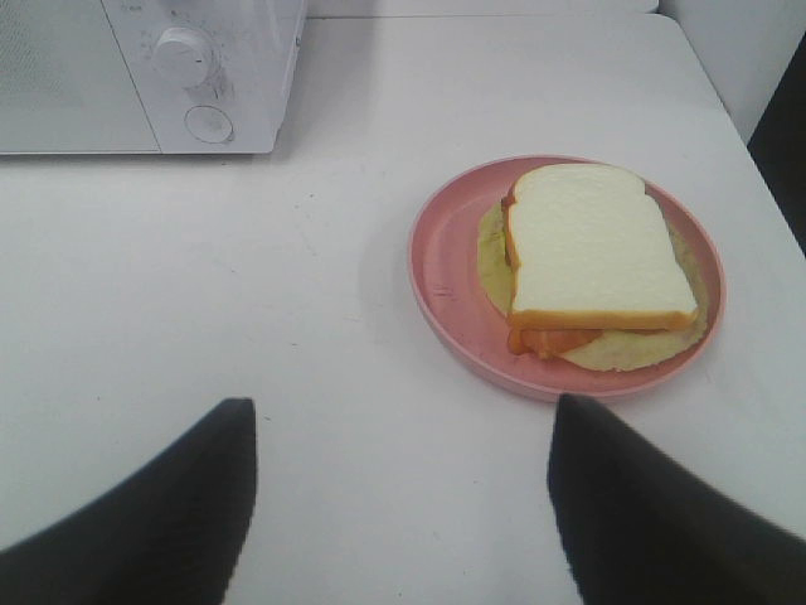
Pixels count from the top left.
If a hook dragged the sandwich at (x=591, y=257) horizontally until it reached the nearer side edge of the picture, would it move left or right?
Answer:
Right
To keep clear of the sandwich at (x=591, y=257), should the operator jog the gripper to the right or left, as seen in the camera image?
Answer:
Left
